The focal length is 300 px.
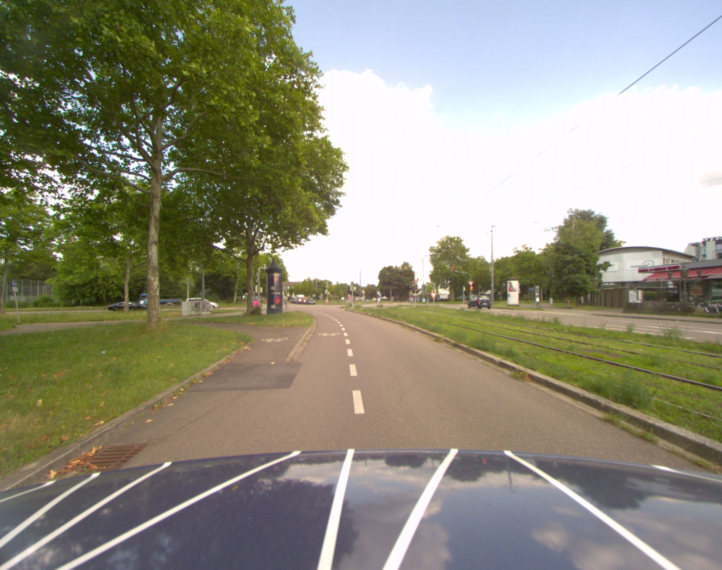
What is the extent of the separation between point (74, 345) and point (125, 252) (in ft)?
28.5

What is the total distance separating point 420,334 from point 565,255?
33500 mm

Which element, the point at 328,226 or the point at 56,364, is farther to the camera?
the point at 328,226

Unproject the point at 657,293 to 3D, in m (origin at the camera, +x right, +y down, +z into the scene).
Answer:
(31.24, 1.01, 33.29)

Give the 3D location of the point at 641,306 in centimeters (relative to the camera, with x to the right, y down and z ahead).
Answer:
(2303, 185, 2579)

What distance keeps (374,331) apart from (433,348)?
198 inches

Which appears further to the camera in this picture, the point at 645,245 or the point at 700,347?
the point at 645,245

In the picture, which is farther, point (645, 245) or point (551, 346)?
point (645, 245)

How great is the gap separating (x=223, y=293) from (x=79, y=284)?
77.9 ft

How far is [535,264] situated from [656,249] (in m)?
17.1

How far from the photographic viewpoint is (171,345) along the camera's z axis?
8.76 metres

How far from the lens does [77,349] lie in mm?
8237

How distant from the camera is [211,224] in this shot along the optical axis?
18.3 m

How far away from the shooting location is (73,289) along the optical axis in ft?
153

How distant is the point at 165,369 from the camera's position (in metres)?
6.24

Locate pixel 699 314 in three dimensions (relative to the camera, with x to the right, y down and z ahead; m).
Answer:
(23.32, 2.10, 21.80)

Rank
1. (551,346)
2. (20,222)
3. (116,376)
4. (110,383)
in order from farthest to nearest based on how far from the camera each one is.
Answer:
1. (20,222)
2. (551,346)
3. (116,376)
4. (110,383)

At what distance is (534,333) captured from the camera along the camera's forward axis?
1340cm

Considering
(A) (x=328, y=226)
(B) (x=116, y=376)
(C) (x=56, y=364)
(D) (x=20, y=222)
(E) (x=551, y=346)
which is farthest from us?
(D) (x=20, y=222)

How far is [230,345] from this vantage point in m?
9.31

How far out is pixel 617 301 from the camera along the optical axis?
3708cm

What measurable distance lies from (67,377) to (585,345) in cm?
1347

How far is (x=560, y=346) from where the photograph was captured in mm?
9902
